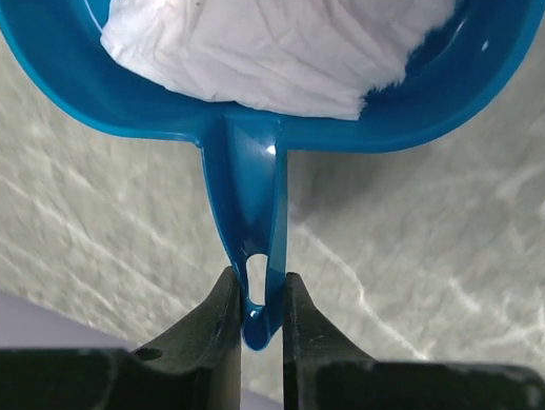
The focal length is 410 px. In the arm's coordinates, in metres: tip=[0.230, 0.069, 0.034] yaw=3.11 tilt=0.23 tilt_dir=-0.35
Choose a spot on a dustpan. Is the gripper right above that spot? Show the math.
Dustpan: at (140, 103)
Going straight down, the gripper lands at: (269, 281)
Offset right in the picture ~ -0.034 m
Offset up in the picture ~ 0.065 m
Picture right, in the arm's axes = (cos(yaw), sin(yaw)) = (cos(3.11), sin(3.11)) = (-1.000, 0.032)
Picture up, in the arm's axes = (-sin(yaw), cos(yaw)) = (-0.032, -1.000)
Move = offset right * picture right + offset up * picture up = -0.034 * (-1.000, 0.032) + 0.065 * (-0.032, -1.000) = (0.032, -0.066) m
New position = tip + move = (0.230, 0.069) + (0.032, -0.066) = (0.262, 0.003) m
Distance to move = sqrt(0.032**2 + (-0.066)**2) = 0.073 m
Lined up (within 0.02 m)? 0.073 >= 0.02, so no
